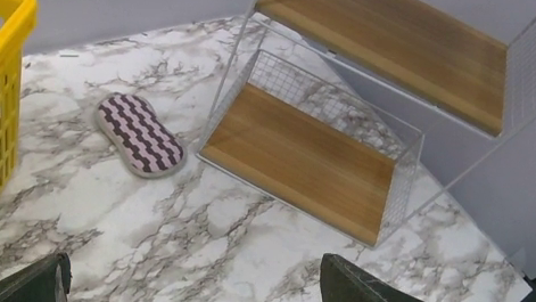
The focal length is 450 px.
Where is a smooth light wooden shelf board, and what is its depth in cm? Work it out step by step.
Pixel: (306, 163)
Edge pixels: (223, 119), (384, 204)
Size in pixels = √((384 - 223)² + (204 - 119)²) = 182 px
Real size ≈ 28.7 cm
Distance from the camera = focal length × real size / size in pixels = 450 × 28.7 / 182 = 71.0 cm
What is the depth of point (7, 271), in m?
0.51
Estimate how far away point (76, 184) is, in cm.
59.1
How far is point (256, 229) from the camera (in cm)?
62.6
